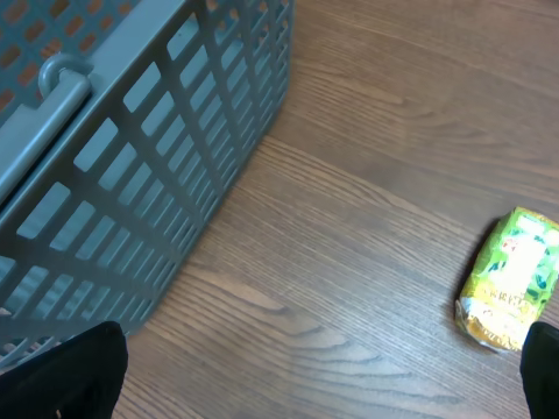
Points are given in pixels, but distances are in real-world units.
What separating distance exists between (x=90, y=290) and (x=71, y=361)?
17.9 cm

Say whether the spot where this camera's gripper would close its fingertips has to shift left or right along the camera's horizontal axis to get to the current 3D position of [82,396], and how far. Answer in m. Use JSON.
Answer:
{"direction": "left", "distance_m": 0.051}

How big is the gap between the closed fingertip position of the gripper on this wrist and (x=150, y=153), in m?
0.17

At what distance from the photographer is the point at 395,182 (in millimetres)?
412

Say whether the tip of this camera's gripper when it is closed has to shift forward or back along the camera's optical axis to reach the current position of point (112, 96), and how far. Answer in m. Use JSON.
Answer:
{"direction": "forward", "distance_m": 0.064}

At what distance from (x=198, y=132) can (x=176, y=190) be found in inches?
1.83

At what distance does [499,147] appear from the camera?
41.5 centimetres

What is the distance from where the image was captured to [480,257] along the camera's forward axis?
35.6cm

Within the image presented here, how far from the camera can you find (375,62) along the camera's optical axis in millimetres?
472

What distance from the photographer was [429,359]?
344 mm

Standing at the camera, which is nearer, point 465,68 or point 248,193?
point 248,193

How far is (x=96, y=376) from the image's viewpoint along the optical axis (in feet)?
0.29

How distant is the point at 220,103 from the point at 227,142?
0.06m

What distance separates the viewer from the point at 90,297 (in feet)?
0.82

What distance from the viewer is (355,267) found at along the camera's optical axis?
0.38 m

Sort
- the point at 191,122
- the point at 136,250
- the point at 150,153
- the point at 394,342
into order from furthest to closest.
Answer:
the point at 394,342
the point at 136,250
the point at 191,122
the point at 150,153

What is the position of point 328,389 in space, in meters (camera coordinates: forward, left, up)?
(0.345, -0.046, -0.166)

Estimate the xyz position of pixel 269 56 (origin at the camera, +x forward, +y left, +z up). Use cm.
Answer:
(31.2, 0.7, 12.6)

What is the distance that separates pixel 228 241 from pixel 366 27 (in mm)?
336

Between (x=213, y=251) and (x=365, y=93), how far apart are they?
0.26 meters

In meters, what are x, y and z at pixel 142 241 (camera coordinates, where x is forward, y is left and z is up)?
(0.273, 0.094, -0.022)

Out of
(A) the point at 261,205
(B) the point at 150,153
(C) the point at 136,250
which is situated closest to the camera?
(B) the point at 150,153

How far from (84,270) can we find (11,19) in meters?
0.25

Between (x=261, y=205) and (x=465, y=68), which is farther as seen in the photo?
(x=465, y=68)

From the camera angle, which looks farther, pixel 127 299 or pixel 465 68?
pixel 465 68

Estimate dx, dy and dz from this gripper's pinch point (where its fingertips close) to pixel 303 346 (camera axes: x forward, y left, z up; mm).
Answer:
(266, -15, -97)

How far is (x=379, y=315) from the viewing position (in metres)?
0.36
